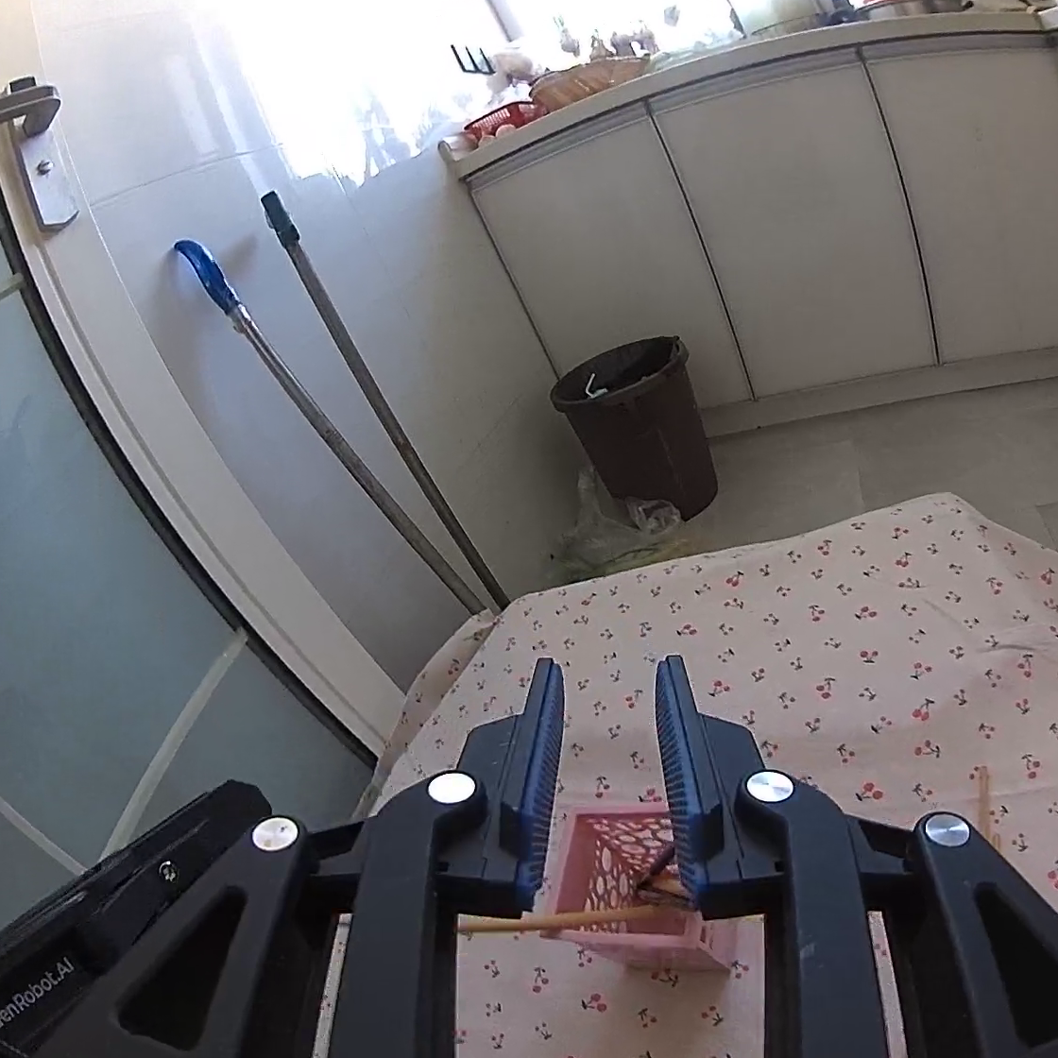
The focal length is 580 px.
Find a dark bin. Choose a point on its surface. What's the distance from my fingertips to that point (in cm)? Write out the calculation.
Where the fingertips would meet: at (613, 696), depth ≈ 12.9 cm
Dark bin: at (642, 436), depth ≈ 97.7 cm
Forward = object depth - fingertip depth = 97.7 - 12.9 = 84.8 cm
Right of the fingertips ≈ 5.7 cm
Down from the fingertips ≈ -20.3 cm
Straight-line distance = sqrt(forward^2 + right^2 + down^2) = sqrt(84.8^2 + 5.7^2 + (-20.3)^2) = 87.4 cm
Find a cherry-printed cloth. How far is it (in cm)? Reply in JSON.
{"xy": [899, 650], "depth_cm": 38.3}
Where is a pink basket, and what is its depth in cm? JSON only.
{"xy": [610, 842], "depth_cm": 29.7}
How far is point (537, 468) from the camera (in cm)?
112.4
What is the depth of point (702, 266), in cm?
101.9
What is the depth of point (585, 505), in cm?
110.3
